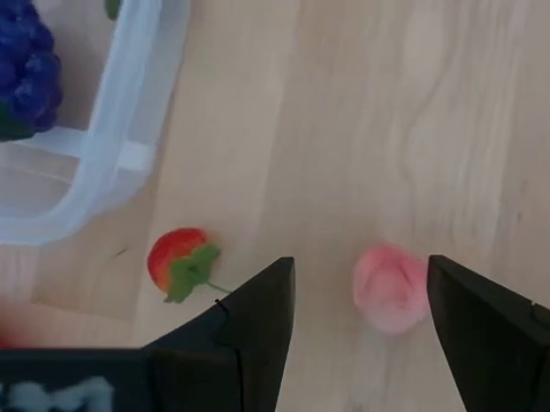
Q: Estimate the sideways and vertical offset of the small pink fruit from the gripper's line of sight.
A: Right: 0.5 inches / down: 0.5 inches.
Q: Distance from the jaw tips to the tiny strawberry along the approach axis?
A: About 1.1 inches.
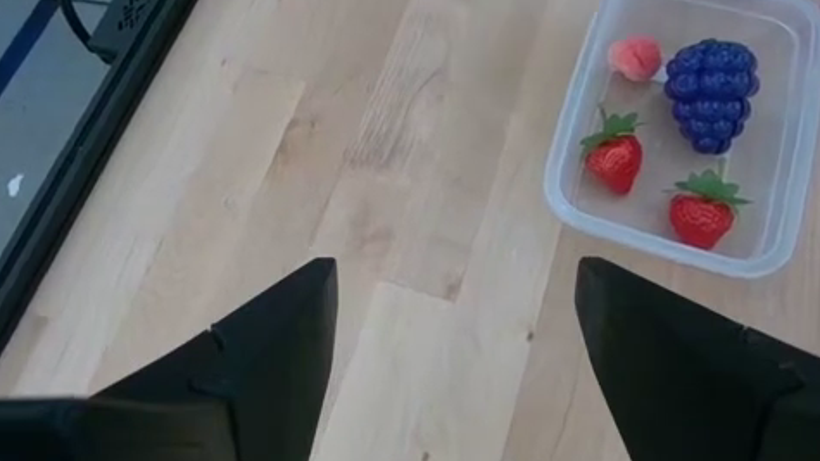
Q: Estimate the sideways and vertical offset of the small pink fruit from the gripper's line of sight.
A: Right: 5.0 inches / up: 0.7 inches.
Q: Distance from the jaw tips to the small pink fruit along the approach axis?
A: About 9.9 inches.
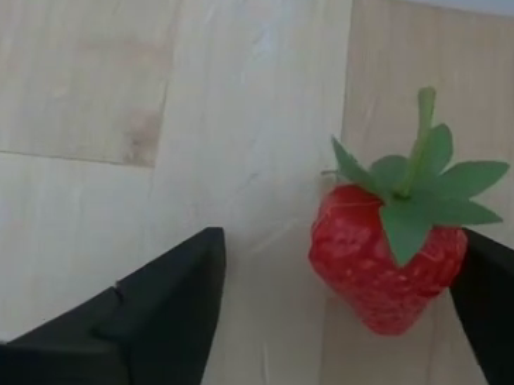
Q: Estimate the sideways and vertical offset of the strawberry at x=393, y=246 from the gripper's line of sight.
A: Right: 0.3 inches / up: 0.6 inches.
